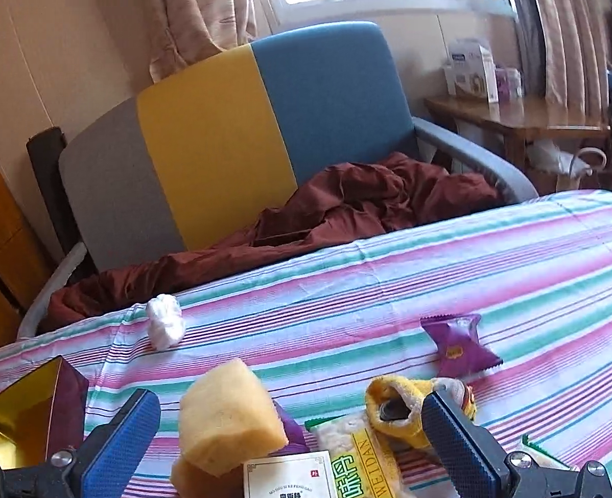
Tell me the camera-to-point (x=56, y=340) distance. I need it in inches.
About 16.2 inches.
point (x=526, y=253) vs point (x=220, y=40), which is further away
Point (x=220, y=40).
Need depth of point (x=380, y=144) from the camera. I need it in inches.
About 32.8 inches.
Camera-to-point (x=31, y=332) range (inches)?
About 22.2 inches.
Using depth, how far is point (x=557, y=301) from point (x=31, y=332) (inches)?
About 40.6 inches.
